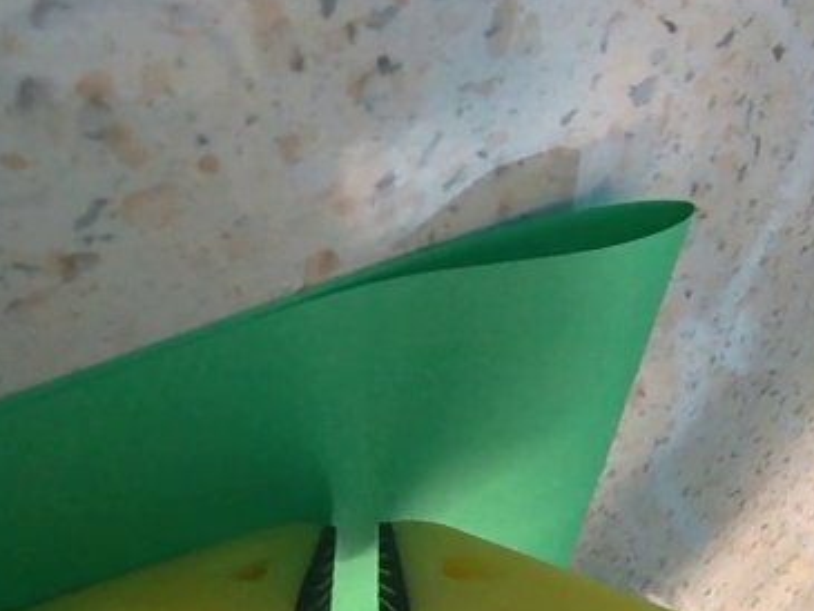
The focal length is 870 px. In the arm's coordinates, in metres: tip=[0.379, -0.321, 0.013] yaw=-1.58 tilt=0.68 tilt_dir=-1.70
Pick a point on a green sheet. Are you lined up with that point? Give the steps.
Green sheet: at (451, 384)
Where the gripper would land if lowered vertically: (348, 556)
Offset right in the picture: about 0.013 m
Offset up in the picture: about 0.018 m
Picture right, in the arm's axes = (cos(yaw), sin(yaw)) = (cos(-1.58), sin(-1.58)) = (-0.009, -1.000)
Picture up, in the arm's axes = (-sin(yaw), cos(yaw)) = (1.000, -0.009)
Move = offset right * picture right + offset up * picture up = 0.013 * (-0.009, -1.000) + 0.018 * (1.000, -0.009) = (0.018, -0.013) m
Goal = tip + move = (0.379, -0.321) + (0.018, -0.013) = (0.397, -0.334) m
Distance to move = sqrt(0.018^2 + (-0.013)^2) = 0.022 m
Lined up (within 0.02 m)? 0.022 >= 0.02, so no
